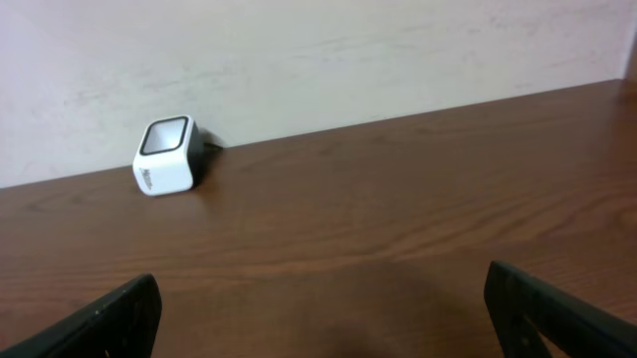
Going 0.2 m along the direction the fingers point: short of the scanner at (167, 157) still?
yes
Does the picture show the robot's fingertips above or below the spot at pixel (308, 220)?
below
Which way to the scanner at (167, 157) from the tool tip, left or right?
left
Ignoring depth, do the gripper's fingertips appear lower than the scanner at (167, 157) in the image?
yes
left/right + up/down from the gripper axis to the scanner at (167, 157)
left by 0.222 m and down by 0.100 m
